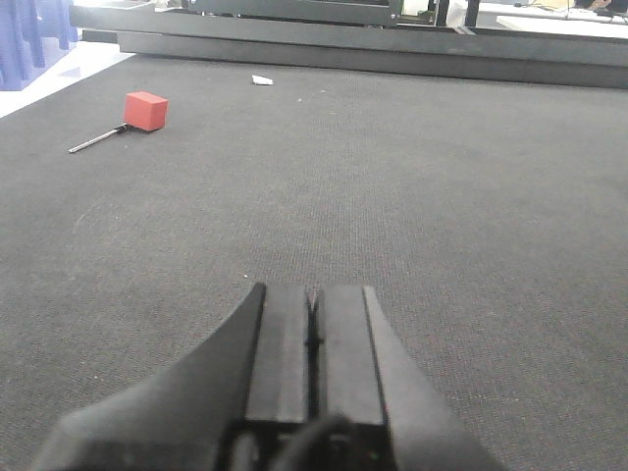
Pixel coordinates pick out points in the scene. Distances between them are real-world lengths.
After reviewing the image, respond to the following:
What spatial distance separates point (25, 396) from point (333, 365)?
0.22 m

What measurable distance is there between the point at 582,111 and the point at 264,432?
97.4cm

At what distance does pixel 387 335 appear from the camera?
0.10 meters

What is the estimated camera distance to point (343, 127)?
25.71 inches

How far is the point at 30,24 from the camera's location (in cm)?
94.4

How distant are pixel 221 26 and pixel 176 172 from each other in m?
0.77

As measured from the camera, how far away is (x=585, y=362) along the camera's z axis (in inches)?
11.43

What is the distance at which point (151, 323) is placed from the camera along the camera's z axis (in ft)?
0.95

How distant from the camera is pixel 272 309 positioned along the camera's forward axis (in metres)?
0.10

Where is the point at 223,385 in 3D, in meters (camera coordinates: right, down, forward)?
(-0.012, 0.026, 0.075)

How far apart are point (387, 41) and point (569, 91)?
16.28 inches

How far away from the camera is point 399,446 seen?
0.06m

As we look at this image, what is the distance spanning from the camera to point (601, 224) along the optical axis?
45.3 cm

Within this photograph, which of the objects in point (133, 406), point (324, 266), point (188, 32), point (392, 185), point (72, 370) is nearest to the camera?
point (133, 406)

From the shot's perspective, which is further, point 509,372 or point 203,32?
point 203,32

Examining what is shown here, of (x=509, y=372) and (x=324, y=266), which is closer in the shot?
(x=509, y=372)

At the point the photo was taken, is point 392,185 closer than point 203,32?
Yes

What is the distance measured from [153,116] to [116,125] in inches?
2.25

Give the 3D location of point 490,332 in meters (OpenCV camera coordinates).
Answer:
(0.116, 0.073, 0.302)

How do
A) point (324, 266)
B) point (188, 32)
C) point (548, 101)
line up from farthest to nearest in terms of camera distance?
point (188, 32)
point (548, 101)
point (324, 266)

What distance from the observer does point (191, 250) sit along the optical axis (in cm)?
36.1

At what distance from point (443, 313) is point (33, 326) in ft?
0.81

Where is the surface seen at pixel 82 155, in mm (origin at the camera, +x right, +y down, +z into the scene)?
(-234, -62, 518)
